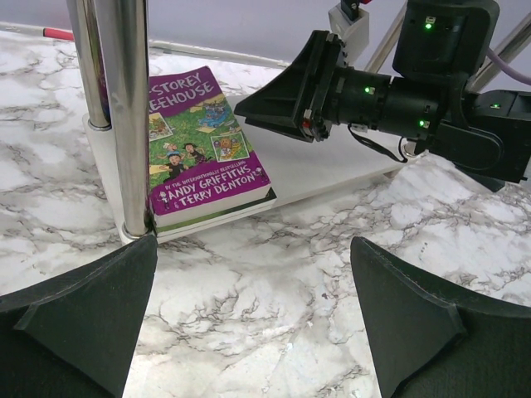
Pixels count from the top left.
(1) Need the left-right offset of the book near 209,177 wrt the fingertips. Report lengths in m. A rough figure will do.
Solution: 0.06 left
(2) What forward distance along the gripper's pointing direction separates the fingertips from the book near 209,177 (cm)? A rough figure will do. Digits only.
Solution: 17
